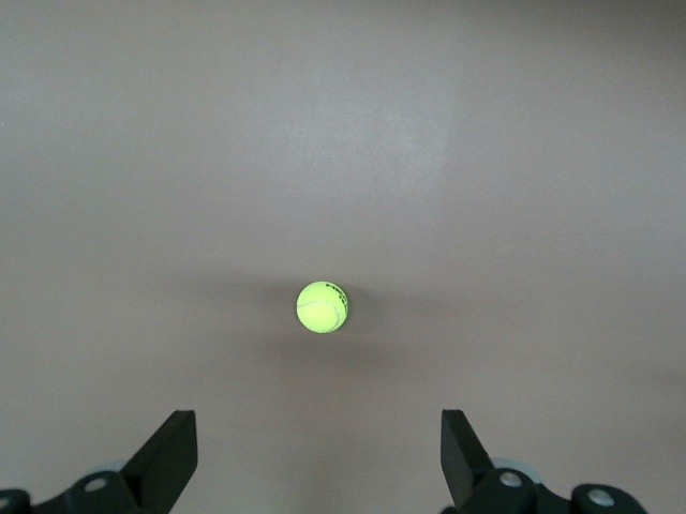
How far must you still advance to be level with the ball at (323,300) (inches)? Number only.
13
